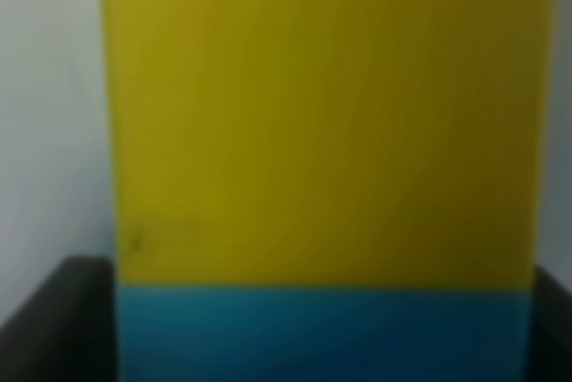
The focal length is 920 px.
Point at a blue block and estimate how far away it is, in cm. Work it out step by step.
Position in the image: (329, 358)
Opposite edges: (120, 358), (524, 364)
Size in pixels = √((524 − 120)² + (364 − 358)²) = 404 px
True size ≈ 4.3 cm
Depth = focal length × true size / size in pixels = 920 × 4.3 / 404 = 9.8 cm
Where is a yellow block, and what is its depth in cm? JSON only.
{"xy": [329, 56], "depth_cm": 8.7}
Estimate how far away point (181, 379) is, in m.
0.099
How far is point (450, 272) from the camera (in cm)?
9.5
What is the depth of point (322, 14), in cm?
8.6
